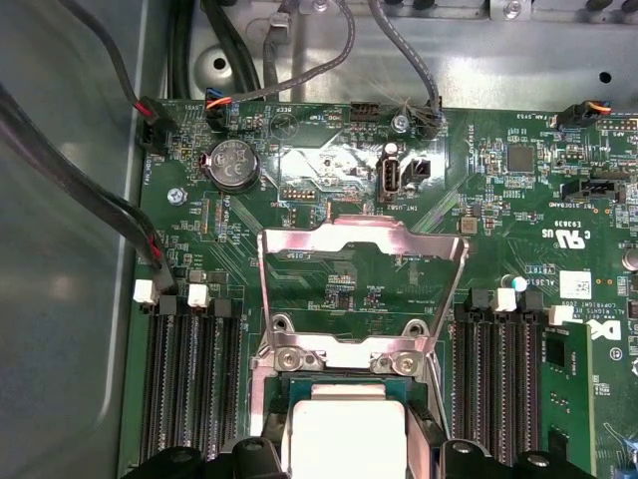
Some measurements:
Give me the range from the camera to the thin silvery windowed cpu cover at (x=300, y=245).
The distance between the lens and the thin silvery windowed cpu cover at (x=300, y=245) is 12 centimetres.

Let me know the depth of the point at (x=437, y=450).
From the look of it, the point at (x=437, y=450) is 11 centimetres from the camera.

Is the point at (x=363, y=150) out past 30 centimetres from the camera? Yes or no?
No.

The point at (x=439, y=27) — depth?
The point at (x=439, y=27) sits 19 centimetres from the camera.

the depth at the point at (x=389, y=367)?
The point at (x=389, y=367) is at a depth of 16 centimetres.

Give me the depth of the point at (x=586, y=328).
The depth at the point at (x=586, y=328) is 13 centimetres.

Would the point at (x=214, y=69) be more than 10 centimetres from the camera in this shot? Yes or no?
Yes.

